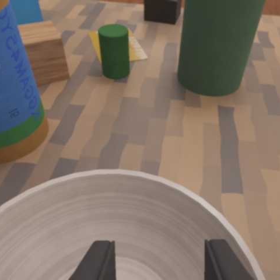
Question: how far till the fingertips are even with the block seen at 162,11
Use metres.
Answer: 0.292

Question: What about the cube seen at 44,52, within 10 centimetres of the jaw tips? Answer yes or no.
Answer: No

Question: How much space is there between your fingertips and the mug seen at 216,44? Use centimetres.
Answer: 18.2

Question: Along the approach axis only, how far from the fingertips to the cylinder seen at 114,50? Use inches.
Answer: 6.5

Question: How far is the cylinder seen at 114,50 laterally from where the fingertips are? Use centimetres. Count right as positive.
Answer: -4.2

